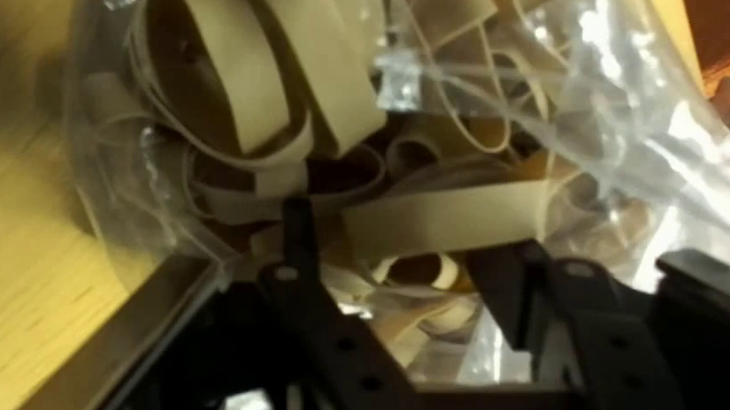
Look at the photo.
<question>How far does the camera sit from pixel column 296, row 254?</question>
<answer>13.7 cm</answer>
<question>What is the direct line distance between pixel column 504, row 114 and pixel column 452, row 271?</question>
<answer>3.8 cm</answer>
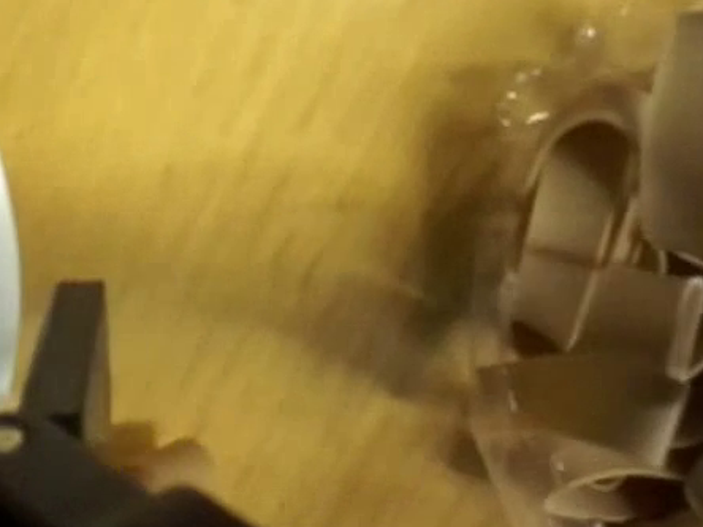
<question>How far does the camera sit from pixel column 274, row 46?</question>
<answer>20.0 cm</answer>
<question>What is the direct line distance between pixel column 572, row 187 and pixel column 29, row 163?</question>
<answer>9.2 cm</answer>
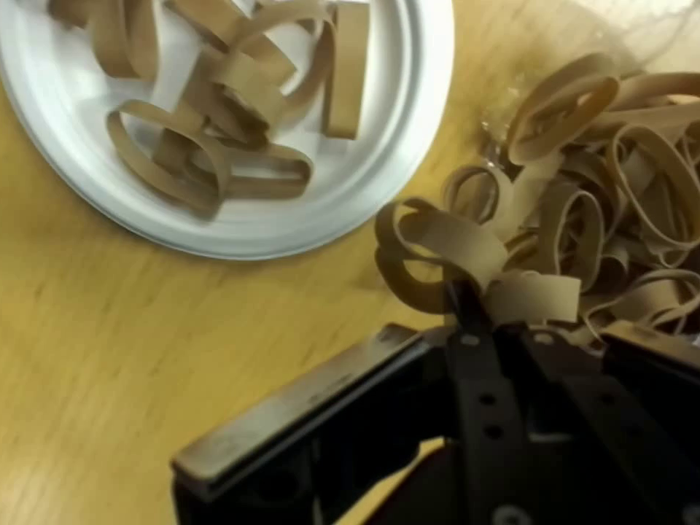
<question>How far does the camera sit from pixel column 115, row 383?</question>
<answer>29.5 cm</answer>
<question>What is the direct line distance between pixel column 47, row 60 and pixel column 115, row 383?</question>
<answer>16.3 cm</answer>
